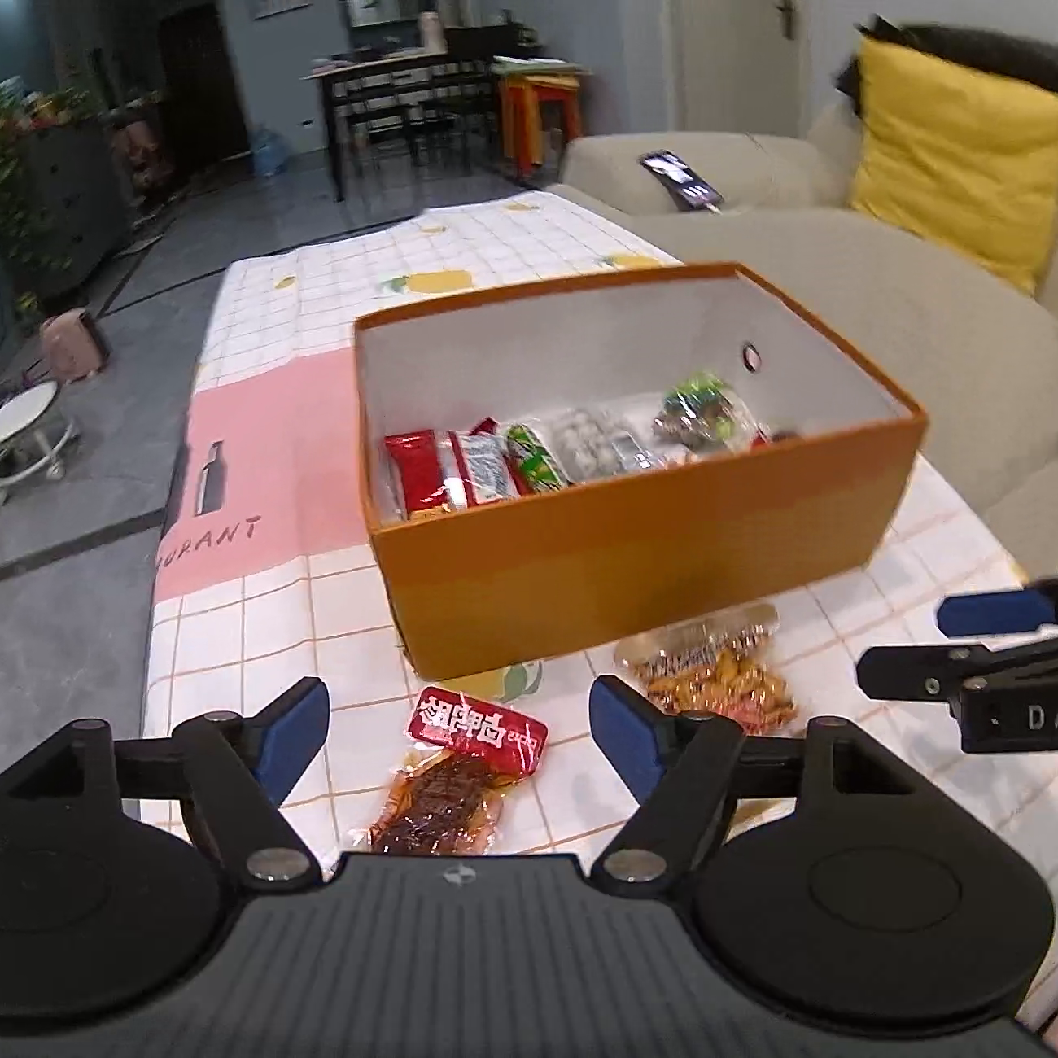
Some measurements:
If a loop walks image rows from top to bottom, which of the red packet @ (x=489, y=732) or the phone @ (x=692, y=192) does it hit first?
Answer:
The phone
After flipping this image so left swaps with right, is the phone on the right or left?
Answer:
Left
If this photo were rotated 90 degrees clockwise, would the red packet @ (x=489, y=732) be above or below the phone?
Answer:
Above
When painting this scene from back to front, would the phone be painted before the red packet @ (x=489, y=732)?
Answer:
Yes
